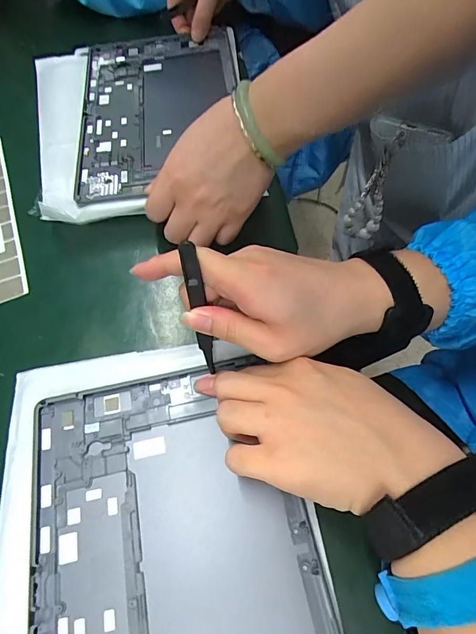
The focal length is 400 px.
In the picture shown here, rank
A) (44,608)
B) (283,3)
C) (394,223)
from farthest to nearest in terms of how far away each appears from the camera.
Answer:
(283,3)
(394,223)
(44,608)

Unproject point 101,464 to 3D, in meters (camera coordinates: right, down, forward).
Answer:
(-0.091, 0.098, 0.264)

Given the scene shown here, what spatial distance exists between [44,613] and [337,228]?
598 mm

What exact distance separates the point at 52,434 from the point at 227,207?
0.683 feet

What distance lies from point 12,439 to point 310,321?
0.22 metres

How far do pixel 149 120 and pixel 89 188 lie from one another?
0.347 ft

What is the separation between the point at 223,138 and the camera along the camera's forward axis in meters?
0.28

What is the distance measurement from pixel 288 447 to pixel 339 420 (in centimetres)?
3.0

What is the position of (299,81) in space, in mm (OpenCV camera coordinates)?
(40, -151, 254)

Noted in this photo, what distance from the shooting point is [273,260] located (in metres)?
0.24

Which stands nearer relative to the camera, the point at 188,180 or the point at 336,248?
the point at 188,180

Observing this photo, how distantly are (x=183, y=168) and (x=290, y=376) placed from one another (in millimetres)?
171

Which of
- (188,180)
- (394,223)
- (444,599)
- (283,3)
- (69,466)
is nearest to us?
(444,599)

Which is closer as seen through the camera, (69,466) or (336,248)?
(69,466)

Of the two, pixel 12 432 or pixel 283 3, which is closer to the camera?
pixel 12 432

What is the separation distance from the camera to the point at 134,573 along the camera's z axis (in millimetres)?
234

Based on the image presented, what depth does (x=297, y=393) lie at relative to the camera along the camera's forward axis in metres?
0.22

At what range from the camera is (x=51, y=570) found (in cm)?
23.5

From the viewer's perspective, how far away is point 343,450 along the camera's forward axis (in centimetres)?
19.8

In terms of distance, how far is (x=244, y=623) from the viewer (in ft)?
0.74

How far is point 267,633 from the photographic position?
0.22 metres

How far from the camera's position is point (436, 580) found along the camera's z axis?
0.557 ft

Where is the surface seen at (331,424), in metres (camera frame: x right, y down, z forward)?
(0.048, 0.056, 0.206)
